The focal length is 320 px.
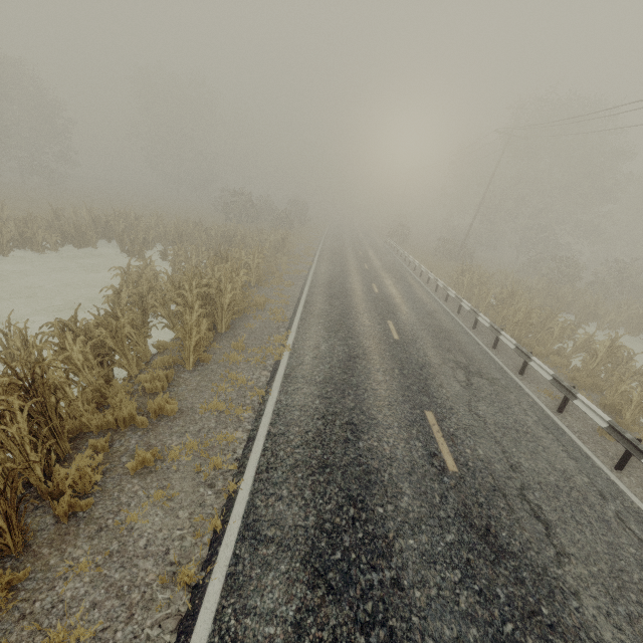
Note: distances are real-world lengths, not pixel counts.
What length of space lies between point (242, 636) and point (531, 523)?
455 centimetres

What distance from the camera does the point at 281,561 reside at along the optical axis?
13.5ft

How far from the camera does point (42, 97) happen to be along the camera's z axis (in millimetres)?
34781

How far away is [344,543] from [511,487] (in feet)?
11.1

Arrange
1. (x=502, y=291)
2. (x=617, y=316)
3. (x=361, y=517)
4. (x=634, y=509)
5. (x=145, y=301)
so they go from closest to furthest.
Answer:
(x=361, y=517) → (x=634, y=509) → (x=145, y=301) → (x=502, y=291) → (x=617, y=316)

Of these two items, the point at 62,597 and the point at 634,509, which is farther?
the point at 634,509

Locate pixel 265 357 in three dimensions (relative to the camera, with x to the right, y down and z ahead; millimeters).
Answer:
(-1611, 1031, 9289)

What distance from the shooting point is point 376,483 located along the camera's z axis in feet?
17.7

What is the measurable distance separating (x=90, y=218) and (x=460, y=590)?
22597 mm

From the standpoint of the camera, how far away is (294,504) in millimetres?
4875

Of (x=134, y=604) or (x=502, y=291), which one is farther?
(x=502, y=291)

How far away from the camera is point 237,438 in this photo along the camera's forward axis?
618 cm

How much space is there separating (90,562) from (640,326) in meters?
25.5

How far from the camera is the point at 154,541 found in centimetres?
430

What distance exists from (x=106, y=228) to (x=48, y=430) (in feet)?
59.6

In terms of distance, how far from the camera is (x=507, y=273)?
921 inches

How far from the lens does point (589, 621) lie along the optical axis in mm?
3963

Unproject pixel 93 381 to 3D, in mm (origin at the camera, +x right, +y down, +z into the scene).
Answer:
(-4700, 1235, 6641)

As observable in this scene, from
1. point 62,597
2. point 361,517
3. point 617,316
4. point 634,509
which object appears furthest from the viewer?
point 617,316

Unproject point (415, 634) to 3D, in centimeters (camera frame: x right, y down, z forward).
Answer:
(104, 348, 357)

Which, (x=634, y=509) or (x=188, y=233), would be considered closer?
(x=634, y=509)

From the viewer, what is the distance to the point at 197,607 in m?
3.62
